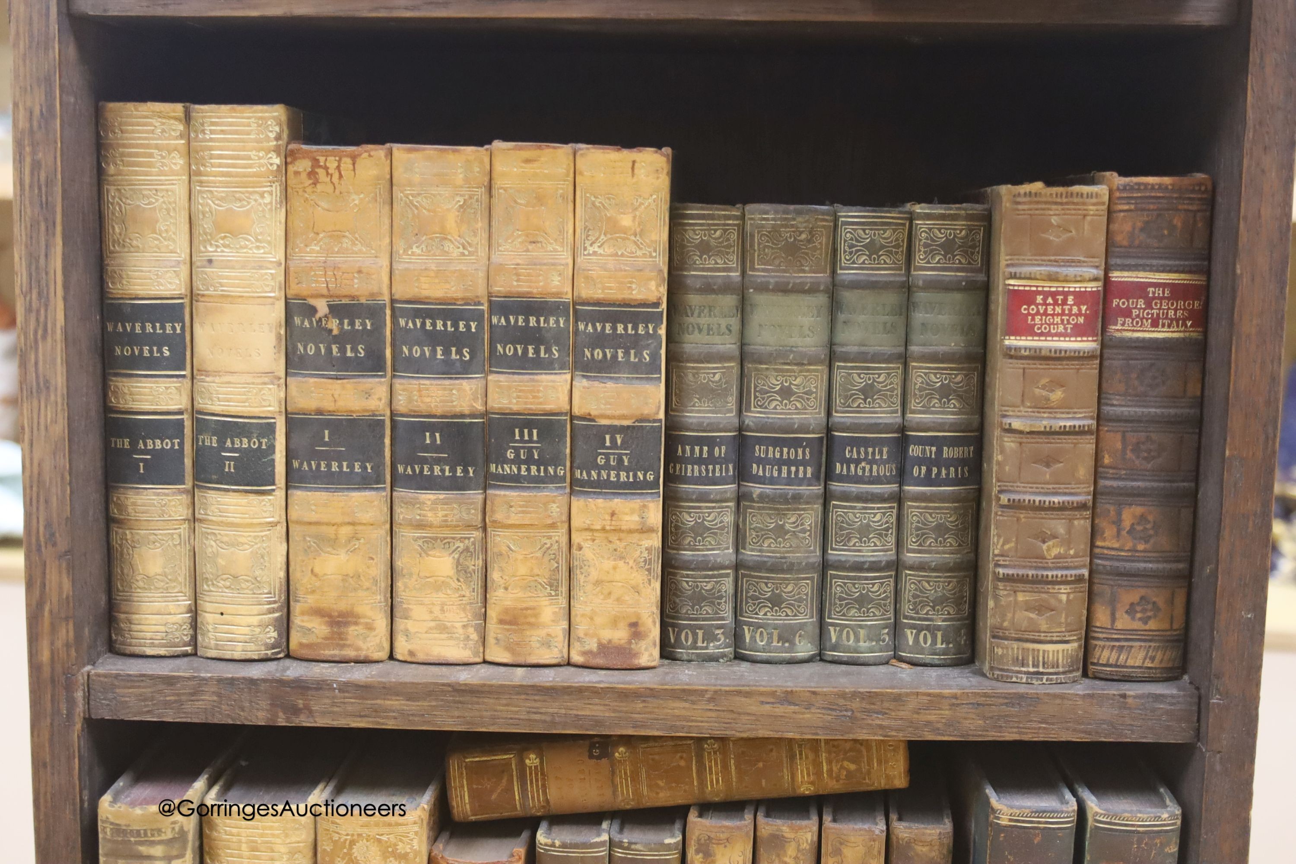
At its longest, the leather-bound book at column 149, row 375 measures roughly 18.7 cm.
The physical width of the small leather-bound volume at column 240, row 377 comes out to 3.0 cm.
Between the wooden shelf at column 642, row 702 and the small leather-bound volume at column 240, row 377, the physically larger object is the wooden shelf.
The real-world width of the leather-bound book at column 149, row 375 is close to 2.8 cm.
Side to side, the width of the brown leather spine at column 617, row 407 is about 2.9 cm.
